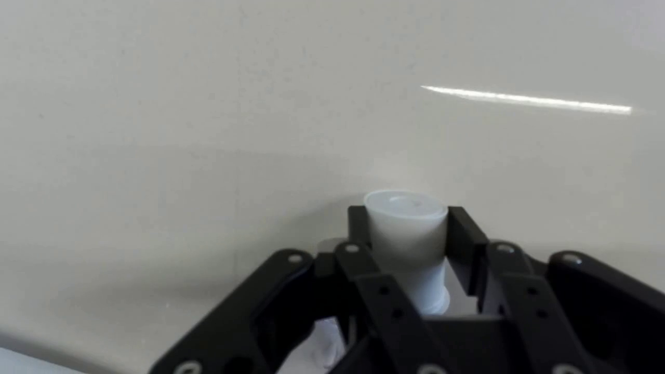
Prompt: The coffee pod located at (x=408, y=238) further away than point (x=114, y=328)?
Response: no

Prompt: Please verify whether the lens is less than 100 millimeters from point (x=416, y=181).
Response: no

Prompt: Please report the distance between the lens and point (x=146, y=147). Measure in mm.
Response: Around 163 millimeters.

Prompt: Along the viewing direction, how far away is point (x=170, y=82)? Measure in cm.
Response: Its depth is about 15.6 centimeters.

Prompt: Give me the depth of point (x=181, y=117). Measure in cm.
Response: Maybe 16.1 centimeters.

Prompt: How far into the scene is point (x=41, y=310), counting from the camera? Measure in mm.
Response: The depth is 179 millimeters.

